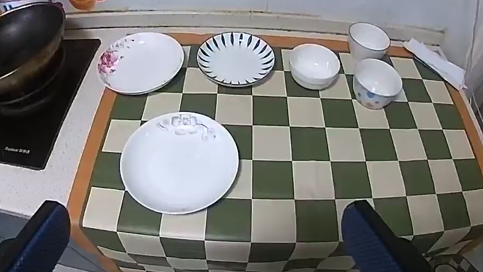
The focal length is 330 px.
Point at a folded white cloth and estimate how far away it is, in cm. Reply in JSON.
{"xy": [435, 62], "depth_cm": 71.0}
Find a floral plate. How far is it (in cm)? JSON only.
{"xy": [140, 62], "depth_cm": 77.5}
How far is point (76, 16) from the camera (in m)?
0.866
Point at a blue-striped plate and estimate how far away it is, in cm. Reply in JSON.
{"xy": [236, 58], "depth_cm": 76.6}
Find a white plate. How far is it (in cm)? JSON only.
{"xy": [179, 163], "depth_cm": 58.9}
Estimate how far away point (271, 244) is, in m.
0.487
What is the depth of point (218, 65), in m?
0.753
